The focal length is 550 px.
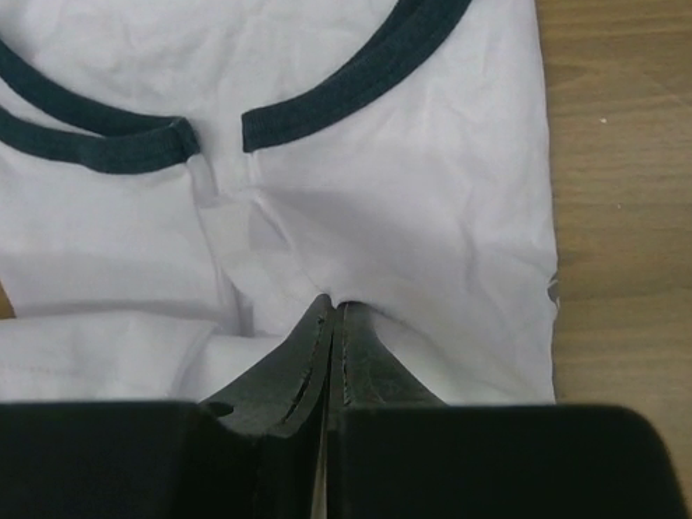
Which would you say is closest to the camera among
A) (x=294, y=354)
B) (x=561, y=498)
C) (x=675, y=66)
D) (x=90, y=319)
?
(x=561, y=498)

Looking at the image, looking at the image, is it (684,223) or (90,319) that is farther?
(90,319)

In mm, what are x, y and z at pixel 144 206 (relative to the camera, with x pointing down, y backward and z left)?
(-24, -247, 90)

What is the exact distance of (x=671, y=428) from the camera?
0.716 ft

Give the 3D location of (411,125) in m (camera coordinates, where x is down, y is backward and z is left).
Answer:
(-0.054, -0.218, -0.026)

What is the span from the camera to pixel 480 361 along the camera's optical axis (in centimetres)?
21.5

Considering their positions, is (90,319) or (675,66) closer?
(675,66)

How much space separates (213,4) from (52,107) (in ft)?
0.288

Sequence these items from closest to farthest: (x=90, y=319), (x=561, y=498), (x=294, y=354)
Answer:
(x=561, y=498) < (x=294, y=354) < (x=90, y=319)

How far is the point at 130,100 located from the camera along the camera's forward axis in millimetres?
247

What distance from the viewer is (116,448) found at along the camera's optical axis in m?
0.033

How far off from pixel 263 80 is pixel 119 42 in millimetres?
71

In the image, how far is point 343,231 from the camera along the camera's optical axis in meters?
0.226

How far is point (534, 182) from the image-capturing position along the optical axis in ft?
0.691

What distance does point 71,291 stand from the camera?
25.8cm

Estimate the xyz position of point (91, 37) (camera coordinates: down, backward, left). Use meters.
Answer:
(-0.101, -0.248, 0.116)

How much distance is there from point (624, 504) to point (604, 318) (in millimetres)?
209

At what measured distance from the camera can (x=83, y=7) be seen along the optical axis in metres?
0.248

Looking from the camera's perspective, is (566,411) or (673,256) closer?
(566,411)

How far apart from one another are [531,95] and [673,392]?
5.10 inches

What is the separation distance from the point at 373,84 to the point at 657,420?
0.575 feet

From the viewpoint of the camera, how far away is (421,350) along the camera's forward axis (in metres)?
0.218
